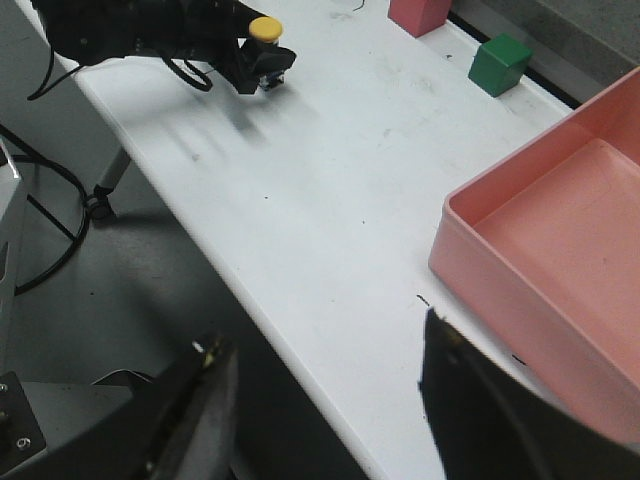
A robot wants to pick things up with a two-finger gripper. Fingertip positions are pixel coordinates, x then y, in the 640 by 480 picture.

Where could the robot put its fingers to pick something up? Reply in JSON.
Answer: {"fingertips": [[471, 51], [518, 92]]}

